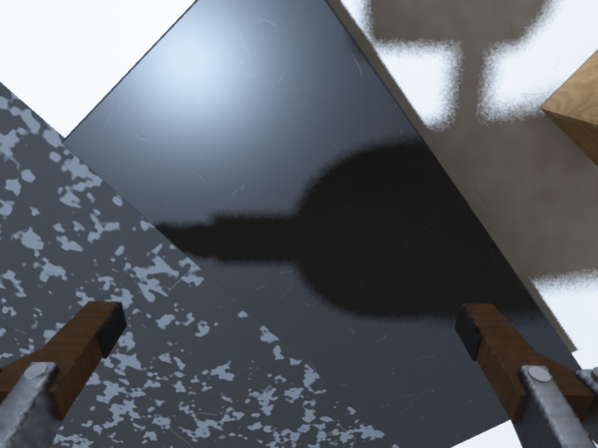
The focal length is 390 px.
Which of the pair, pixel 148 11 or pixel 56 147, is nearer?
pixel 148 11

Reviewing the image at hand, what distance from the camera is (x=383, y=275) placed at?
17.2 cm

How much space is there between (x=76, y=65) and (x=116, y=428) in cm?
22.4

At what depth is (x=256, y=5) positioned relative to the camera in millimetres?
126

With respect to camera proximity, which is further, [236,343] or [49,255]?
[236,343]

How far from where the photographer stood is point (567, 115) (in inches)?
5.78

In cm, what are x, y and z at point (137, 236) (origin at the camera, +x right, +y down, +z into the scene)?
(-8.0, 0.6, 19.2)

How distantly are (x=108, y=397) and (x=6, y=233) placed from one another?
0.118 m

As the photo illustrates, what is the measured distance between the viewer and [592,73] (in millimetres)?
149

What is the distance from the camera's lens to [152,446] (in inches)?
10.31

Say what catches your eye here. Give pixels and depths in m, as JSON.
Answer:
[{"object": "box", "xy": [314, 209], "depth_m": 0.158}]

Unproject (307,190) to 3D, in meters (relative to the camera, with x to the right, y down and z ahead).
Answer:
(0.004, -0.013, 0.154)

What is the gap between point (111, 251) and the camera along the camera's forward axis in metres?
0.195

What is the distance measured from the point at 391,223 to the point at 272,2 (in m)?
0.093

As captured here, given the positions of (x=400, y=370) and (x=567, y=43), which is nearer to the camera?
(x=567, y=43)

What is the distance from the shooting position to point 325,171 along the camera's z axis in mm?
151

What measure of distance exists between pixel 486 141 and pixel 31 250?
225mm

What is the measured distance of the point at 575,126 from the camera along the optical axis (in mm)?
150
